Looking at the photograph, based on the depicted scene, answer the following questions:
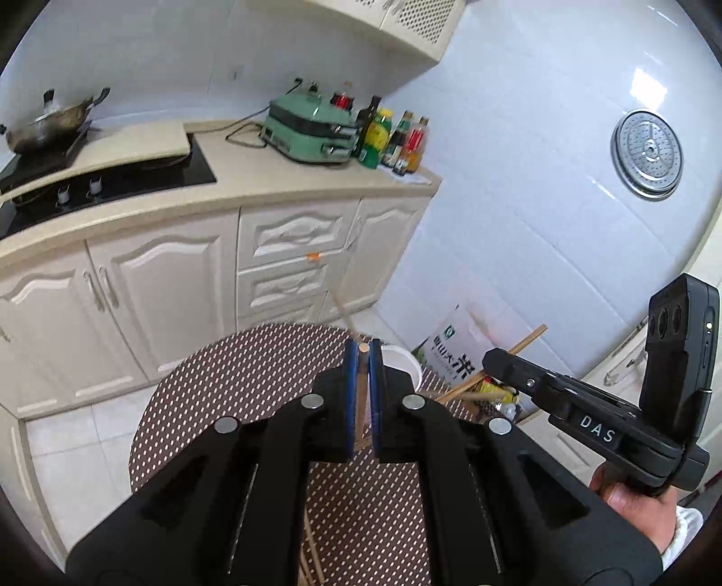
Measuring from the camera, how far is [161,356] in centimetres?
73.5

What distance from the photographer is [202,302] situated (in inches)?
28.37

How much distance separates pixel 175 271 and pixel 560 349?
4.178 feet

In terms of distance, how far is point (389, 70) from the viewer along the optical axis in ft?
3.500

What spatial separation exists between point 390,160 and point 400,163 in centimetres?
4.5

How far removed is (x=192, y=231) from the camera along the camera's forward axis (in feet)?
1.828

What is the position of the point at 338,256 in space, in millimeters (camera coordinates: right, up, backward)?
(-86, 80, -1006)

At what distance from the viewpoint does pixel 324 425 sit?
0.071 metres

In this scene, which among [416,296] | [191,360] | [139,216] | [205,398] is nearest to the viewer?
[205,398]

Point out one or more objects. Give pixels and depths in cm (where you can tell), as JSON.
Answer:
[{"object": "single wooden chopstick", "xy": [361, 397]}, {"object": "round brown dotted table", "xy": [226, 374], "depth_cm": 36.2}]

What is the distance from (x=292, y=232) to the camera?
78.1cm

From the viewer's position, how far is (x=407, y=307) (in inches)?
54.27

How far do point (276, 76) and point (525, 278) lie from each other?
1230 millimetres

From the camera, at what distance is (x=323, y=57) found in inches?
34.93

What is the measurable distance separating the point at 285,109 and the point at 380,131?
340 mm

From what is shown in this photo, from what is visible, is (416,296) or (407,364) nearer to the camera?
(407,364)

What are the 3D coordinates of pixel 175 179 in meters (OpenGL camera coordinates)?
(-0.451, 0.240, -0.534)

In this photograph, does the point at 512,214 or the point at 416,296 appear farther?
the point at 416,296
